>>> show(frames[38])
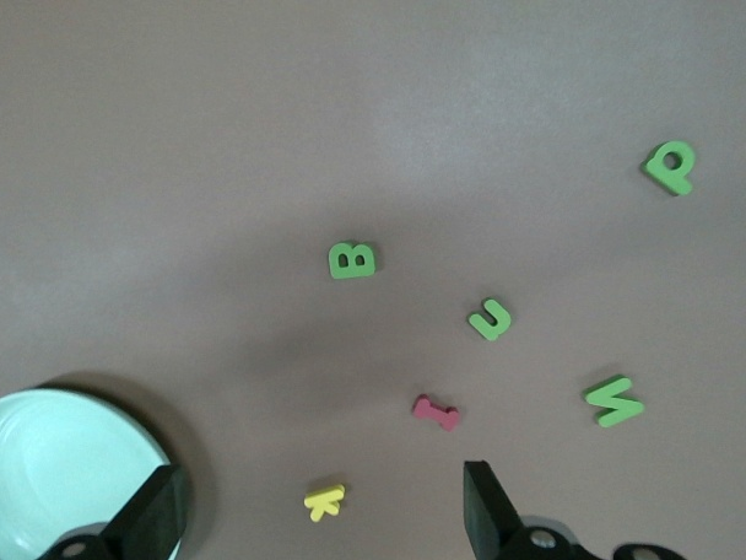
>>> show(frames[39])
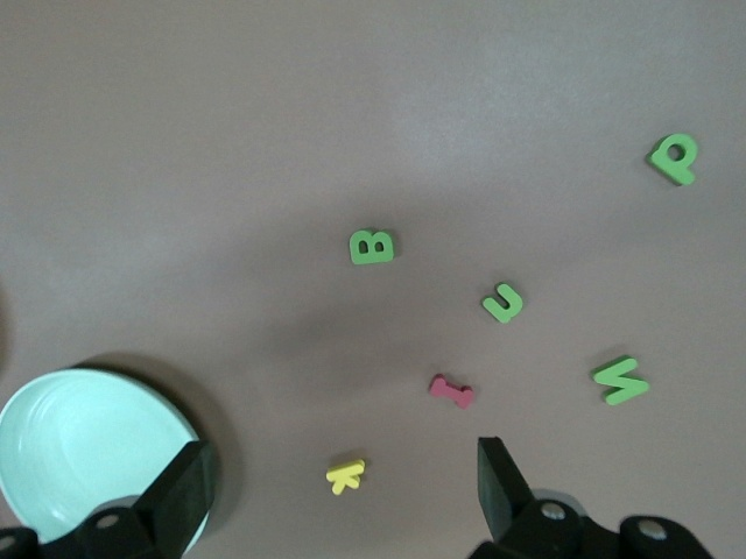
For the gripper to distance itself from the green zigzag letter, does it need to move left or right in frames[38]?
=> Left
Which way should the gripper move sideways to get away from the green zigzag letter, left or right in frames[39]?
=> Left
